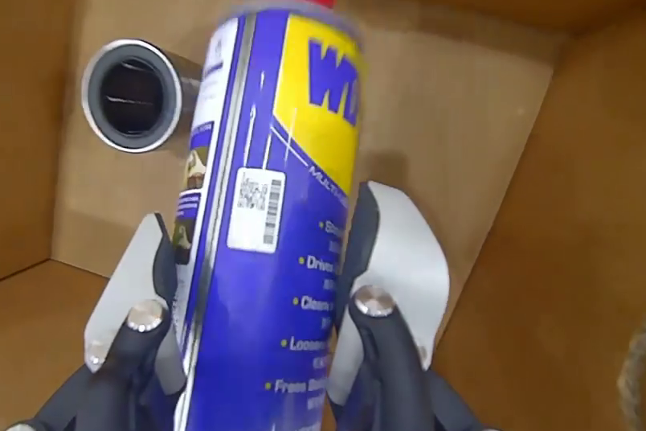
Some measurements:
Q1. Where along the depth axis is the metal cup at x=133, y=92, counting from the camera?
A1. 18.7 cm

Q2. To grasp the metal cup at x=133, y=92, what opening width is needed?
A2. 4.8 cm

